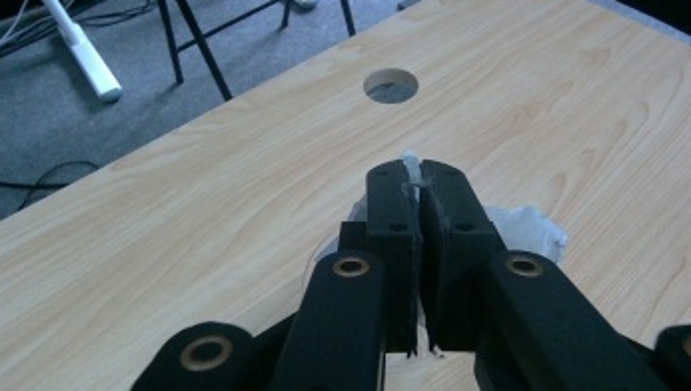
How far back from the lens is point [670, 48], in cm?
38.8
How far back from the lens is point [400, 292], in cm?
8.2
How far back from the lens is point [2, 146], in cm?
134.3
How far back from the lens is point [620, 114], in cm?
34.6
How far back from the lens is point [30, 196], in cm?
121.7
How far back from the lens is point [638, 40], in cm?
40.0
